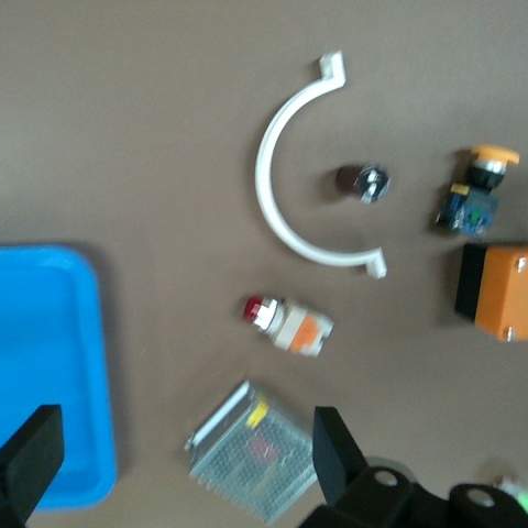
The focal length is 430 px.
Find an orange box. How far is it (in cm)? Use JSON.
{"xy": [510, 285], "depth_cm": 37.0}
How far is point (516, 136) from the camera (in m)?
0.40
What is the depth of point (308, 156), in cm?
38.3
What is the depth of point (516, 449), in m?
0.49
